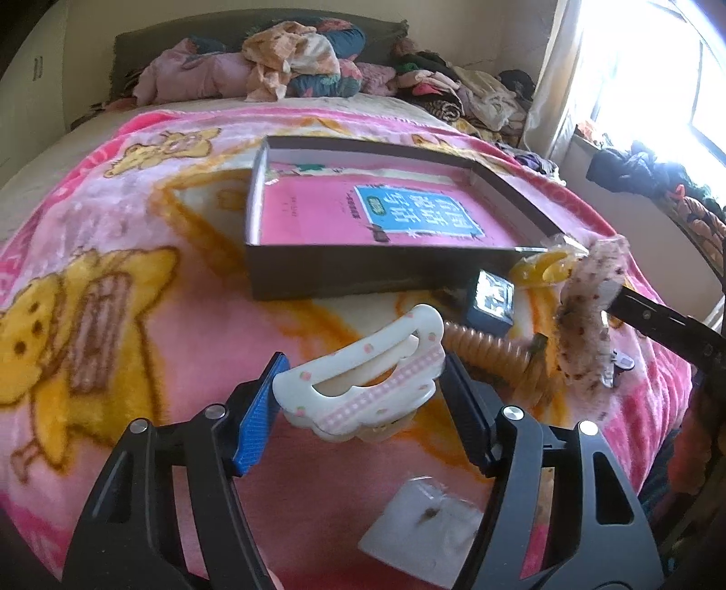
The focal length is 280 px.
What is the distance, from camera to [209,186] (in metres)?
0.246

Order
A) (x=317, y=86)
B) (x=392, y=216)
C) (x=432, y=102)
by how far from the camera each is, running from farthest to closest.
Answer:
(x=432, y=102), (x=317, y=86), (x=392, y=216)

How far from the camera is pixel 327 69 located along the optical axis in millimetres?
869

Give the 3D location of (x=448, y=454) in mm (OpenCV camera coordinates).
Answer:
(42, 81, 115)

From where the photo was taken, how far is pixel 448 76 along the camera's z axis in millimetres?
1341

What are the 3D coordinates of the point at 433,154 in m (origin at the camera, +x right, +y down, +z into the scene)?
(0.100, -0.189, 0.351)

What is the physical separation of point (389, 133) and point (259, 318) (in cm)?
54.7

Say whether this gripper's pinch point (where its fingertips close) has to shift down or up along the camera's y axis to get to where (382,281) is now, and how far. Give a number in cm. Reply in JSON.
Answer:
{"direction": "up", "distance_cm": 4.0}

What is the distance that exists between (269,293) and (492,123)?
180.8 cm

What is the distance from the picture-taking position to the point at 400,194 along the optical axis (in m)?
0.286

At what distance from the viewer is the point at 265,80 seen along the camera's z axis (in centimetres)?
79.0

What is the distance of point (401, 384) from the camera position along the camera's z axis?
9.9 cm

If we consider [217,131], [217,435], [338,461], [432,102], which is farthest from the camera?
[432,102]

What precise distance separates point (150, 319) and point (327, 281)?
10.9 cm

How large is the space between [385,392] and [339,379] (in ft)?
0.058

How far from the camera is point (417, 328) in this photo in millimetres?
115

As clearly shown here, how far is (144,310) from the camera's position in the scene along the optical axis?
5.07 inches

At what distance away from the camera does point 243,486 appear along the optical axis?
3.48 inches

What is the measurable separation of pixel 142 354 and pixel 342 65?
1262 mm

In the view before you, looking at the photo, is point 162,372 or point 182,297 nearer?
point 162,372

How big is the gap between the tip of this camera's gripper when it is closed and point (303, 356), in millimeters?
31

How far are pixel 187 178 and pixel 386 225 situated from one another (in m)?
0.233

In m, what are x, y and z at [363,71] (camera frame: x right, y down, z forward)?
(0.010, -1.281, 1.283)

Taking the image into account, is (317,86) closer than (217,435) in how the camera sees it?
No

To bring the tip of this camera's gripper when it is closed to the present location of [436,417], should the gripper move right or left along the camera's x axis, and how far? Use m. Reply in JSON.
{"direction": "right", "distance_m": 0.038}

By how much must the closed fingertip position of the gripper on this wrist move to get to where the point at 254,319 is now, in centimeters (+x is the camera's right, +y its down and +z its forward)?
(-5.9, -1.8, 1.7)

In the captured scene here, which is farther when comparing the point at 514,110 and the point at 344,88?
the point at 514,110
